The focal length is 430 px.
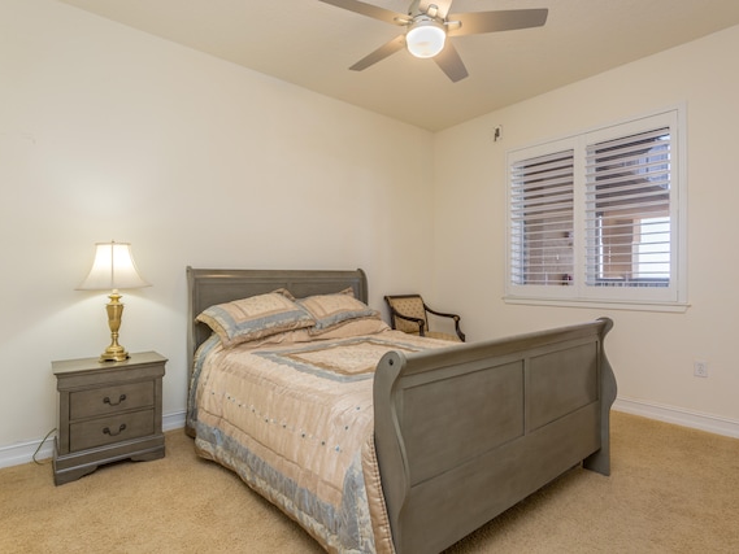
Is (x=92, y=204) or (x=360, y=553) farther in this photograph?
(x=92, y=204)

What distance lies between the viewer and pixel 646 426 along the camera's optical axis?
321cm

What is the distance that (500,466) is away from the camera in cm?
182

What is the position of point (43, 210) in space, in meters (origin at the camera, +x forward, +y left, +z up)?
(2.76, 2.06, 0.42)

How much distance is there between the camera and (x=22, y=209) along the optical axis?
2697 millimetres

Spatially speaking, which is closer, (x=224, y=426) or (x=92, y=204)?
(x=224, y=426)

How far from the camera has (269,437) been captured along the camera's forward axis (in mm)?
2037

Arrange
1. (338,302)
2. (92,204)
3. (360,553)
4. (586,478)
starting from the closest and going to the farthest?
(360,553) < (586,478) < (92,204) < (338,302)

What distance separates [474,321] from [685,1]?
3.15 metres

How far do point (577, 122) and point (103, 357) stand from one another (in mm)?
4179

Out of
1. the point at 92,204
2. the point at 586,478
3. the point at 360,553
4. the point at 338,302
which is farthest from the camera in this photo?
the point at 338,302

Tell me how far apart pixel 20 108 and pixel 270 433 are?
2.54 metres

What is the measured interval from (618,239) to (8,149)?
4.42 metres

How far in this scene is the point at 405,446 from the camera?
1.47 meters

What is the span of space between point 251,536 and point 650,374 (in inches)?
126

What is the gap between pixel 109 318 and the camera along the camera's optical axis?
2728 mm

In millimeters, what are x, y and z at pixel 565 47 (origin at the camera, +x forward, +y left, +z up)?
(3240, -1508, 1765)

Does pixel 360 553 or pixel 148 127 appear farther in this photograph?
pixel 148 127

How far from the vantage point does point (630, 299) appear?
3467mm

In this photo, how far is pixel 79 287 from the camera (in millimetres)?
2628

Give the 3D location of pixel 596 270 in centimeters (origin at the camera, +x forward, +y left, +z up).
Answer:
(371, -201, 6)

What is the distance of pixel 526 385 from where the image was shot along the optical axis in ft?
6.51

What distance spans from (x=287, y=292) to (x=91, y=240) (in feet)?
4.54
